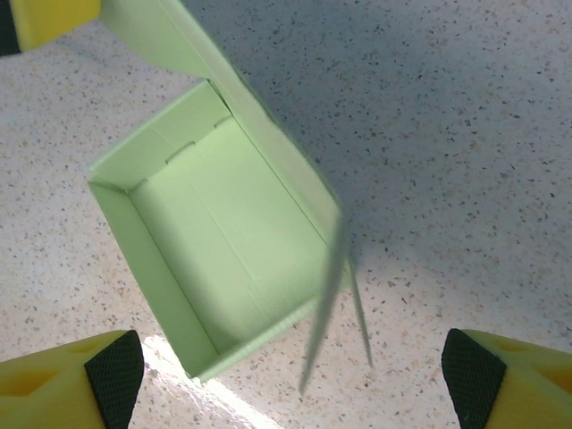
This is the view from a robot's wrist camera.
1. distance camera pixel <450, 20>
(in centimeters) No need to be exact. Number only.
24
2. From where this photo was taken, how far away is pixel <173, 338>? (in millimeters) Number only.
209
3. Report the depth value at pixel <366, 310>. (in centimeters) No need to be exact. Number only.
21
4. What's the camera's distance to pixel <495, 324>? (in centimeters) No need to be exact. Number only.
20
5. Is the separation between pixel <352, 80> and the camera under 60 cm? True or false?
True
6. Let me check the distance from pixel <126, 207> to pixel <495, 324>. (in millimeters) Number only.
252
